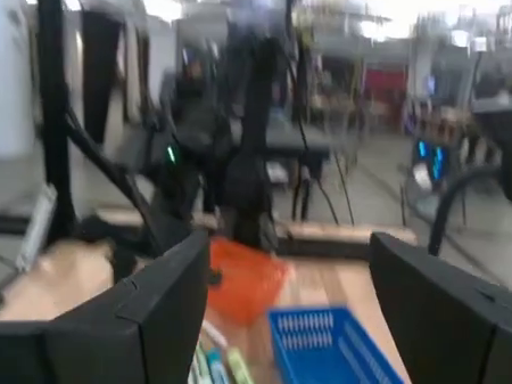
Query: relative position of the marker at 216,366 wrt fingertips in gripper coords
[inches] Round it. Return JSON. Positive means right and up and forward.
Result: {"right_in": -2, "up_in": -12, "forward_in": 9}
